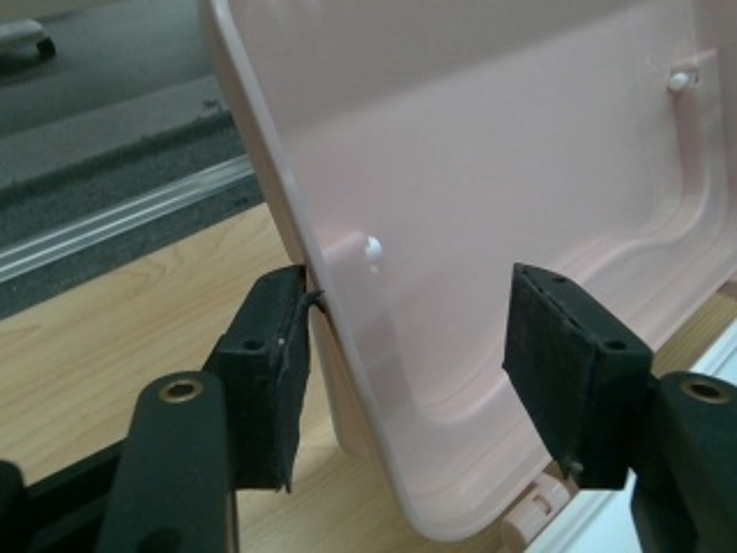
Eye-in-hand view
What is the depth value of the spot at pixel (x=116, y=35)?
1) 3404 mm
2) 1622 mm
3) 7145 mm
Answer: 2
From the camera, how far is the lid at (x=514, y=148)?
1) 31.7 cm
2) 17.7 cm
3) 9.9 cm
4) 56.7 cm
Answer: 2
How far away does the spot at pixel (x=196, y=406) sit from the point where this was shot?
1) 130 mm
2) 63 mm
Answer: 2
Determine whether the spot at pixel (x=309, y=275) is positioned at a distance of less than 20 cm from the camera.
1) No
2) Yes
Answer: 2
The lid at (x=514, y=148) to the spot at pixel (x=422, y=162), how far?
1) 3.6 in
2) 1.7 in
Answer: 2
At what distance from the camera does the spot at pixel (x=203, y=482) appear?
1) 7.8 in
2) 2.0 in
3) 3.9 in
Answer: 2
